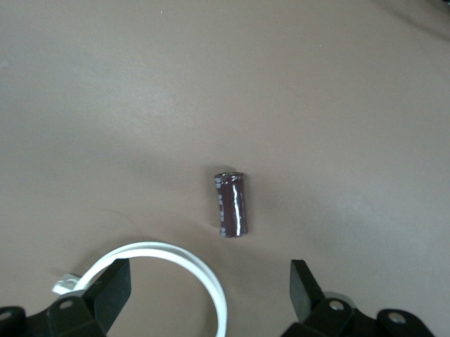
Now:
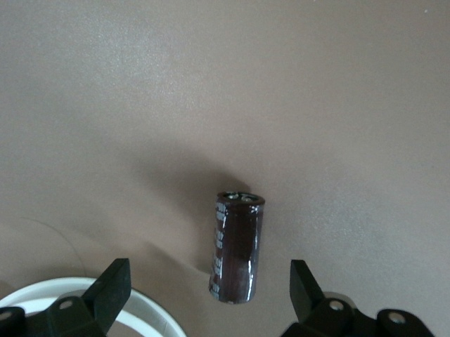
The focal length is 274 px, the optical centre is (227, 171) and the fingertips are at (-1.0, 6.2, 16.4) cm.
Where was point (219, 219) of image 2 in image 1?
[217, 188]
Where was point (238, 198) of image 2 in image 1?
[227, 174]
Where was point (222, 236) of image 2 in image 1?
[221, 197]
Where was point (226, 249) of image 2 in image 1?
[224, 204]
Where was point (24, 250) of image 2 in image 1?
[105, 229]
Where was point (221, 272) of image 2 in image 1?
[224, 219]
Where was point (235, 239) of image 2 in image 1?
[229, 197]
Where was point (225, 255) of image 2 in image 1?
[224, 208]
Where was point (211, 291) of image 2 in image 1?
[220, 234]
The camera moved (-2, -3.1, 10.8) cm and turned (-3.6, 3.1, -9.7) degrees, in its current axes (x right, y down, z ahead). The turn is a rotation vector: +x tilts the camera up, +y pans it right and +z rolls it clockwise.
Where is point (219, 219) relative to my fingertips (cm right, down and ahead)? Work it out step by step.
In image 1: (217, 188)
Lens distortion: small
Without the rotation = (217, 188) rotated by (3.6, -3.1, 9.7) degrees = (201, 168)
Shift in y = 168 - 219 = -51 px
Pixels from centre = 168 - 171 = -3 px
Depth = (focal length * move down - pixels from centre * move ahead) / shift = (274 * (-3.1) - (-3) * 10.8) / (-51) = (-849.4 - (-32.4)) / (-51) = -817 / (-51) = 16.0 cm
Right of the camera = (x - centre x) * depth / focal length = (219 - 227) * 16.0 / 274 = -0.5 cm
Down from the camera = (y - centre y) * depth / focal length = (219 - 171) * 16.0 / 274 = 2.8 cm
From the fingertips = (right, down, depth) - fingertips = (-0.5, 2.8, 16.0) - (-1.0, 6.2, 16.4) = (0.5, -3.4, -0.4) cm
Would the fingertips close on that exact spot? no
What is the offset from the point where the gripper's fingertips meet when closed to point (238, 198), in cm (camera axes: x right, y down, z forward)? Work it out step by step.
In image 1: (227, 174)
Lens distortion: small
Without the rotation = (227, 174) rotated by (3.6, -3.1, 9.7) degrees = (213, 156)
Shift in y = 156 - 198 = -42 px
Pixels from centre = 156 - 171 = -15 px
Depth = (focal length * move down - pixels from centre * move ahead) / shift = (274 * (-3.1) - (-15) * 10.8) / (-42) = (-849.4 - (-162)) / (-42) = -687.4 / (-42) = 16.4 cm
Right of the camera = (x - centre x) * depth / focal length = (238 - 227) * 16.4 / 274 = 0.7 cm
Down from the camera = (y - centre y) * depth / focal length = (198 - 171) * 16.4 / 274 = 1.6 cm
From the fingertips = (right, down, depth) - fingertips = (0.7, 1.6, 16.4) - (-1.0, 6.2, 16.4) = (1.7, -4.6, 0.0) cm
Would the fingertips close on that exact spot? no
